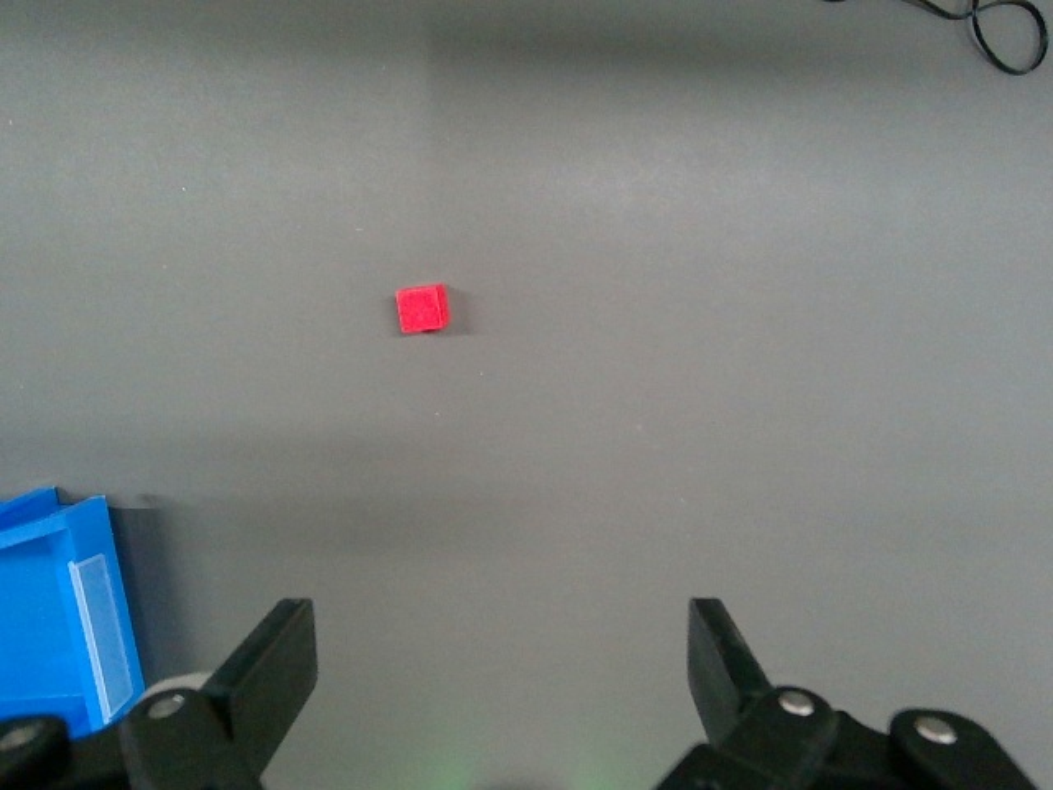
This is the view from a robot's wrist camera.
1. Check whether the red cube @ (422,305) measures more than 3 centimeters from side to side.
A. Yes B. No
A. Yes
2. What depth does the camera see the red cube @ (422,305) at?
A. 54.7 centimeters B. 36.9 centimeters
A. 54.7 centimeters
